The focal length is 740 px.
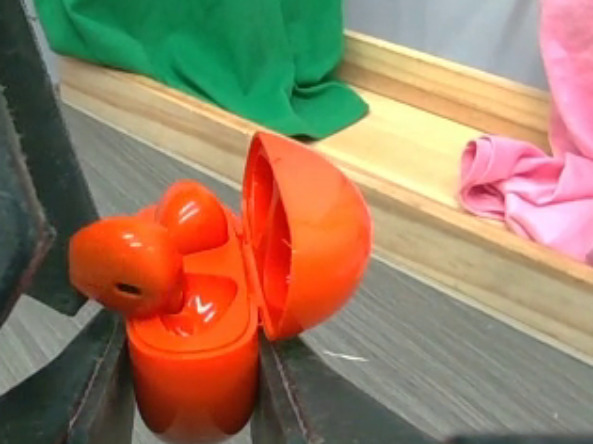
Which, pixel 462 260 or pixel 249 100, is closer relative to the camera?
pixel 462 260

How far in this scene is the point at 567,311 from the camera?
17.04 inches

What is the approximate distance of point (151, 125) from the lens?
59.1 centimetres

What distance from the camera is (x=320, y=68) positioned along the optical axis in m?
0.683

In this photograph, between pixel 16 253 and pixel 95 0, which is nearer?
pixel 16 253

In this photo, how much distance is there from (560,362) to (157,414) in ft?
1.219

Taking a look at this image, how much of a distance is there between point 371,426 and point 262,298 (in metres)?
0.035

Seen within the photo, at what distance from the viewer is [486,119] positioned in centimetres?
65.7

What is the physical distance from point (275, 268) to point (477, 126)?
577 millimetres

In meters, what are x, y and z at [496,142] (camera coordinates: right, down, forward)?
(0.138, -0.056, 0.540)

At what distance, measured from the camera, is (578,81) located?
56.8cm

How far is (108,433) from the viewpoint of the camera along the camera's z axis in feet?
0.324

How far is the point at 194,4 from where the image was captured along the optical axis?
0.631m

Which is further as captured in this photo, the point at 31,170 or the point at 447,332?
the point at 447,332

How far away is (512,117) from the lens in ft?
2.106

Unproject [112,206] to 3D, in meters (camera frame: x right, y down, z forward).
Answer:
(-0.133, -0.012, 0.523)

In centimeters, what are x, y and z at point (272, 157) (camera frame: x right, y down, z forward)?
(-0.4, -1.0, 12.0)

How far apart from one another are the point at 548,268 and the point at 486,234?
0.039 meters

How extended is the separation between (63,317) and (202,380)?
1.118 feet

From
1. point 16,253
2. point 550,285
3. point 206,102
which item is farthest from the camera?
point 206,102

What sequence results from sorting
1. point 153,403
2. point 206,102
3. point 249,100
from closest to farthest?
point 153,403
point 206,102
point 249,100

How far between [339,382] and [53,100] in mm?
63

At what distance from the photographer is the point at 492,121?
654 millimetres
